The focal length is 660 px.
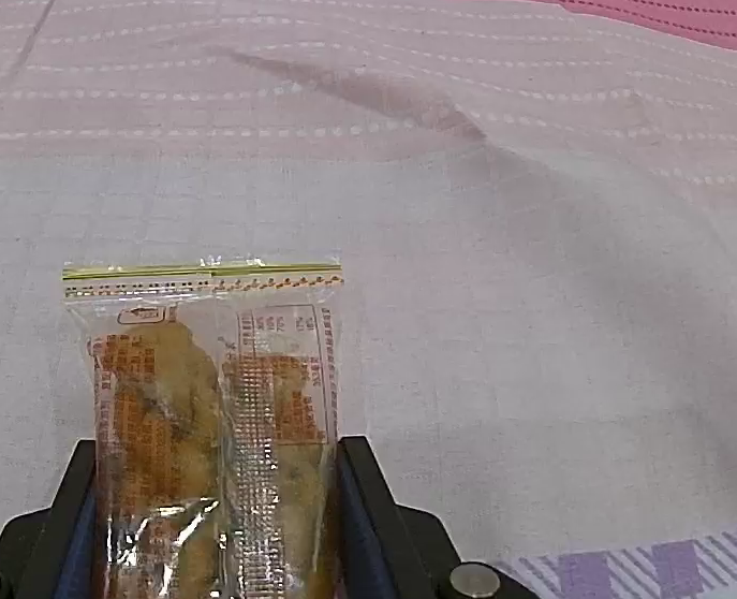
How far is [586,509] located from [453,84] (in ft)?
0.49

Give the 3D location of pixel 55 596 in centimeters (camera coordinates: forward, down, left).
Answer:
(6.5, 3.5, 3.5)

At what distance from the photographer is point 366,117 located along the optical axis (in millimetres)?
201

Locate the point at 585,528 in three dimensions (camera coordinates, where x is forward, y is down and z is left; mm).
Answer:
(127, 46, -47)

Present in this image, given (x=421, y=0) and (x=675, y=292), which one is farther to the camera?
(x=421, y=0)

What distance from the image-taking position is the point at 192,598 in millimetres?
80

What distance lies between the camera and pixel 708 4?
32.2 centimetres

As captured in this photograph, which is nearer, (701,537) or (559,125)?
(701,537)

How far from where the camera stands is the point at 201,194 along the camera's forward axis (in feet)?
0.56

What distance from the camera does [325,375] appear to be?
10.4 cm

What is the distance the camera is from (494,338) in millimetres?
154

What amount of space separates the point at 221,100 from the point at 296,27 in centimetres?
5.6

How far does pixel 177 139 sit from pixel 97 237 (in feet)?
0.14

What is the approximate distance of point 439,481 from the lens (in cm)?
12.9

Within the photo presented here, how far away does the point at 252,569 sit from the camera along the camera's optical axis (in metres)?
0.08

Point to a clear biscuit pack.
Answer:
(218, 519)

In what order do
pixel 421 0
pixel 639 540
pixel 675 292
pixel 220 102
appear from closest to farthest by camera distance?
pixel 639 540
pixel 675 292
pixel 220 102
pixel 421 0

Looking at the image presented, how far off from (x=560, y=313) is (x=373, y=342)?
5.0 centimetres
